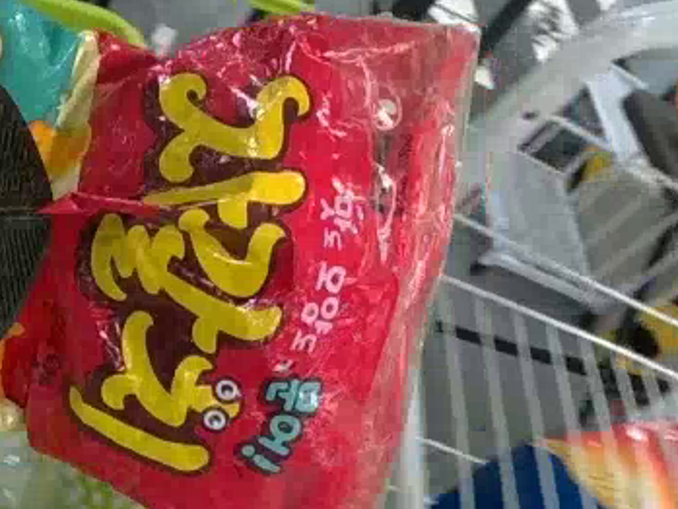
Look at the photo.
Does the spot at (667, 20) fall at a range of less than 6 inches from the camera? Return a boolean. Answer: false
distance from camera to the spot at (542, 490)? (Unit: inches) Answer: 16.5
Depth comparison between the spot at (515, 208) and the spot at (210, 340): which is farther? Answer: spot at (515, 208)
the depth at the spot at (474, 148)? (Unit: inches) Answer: 13.0
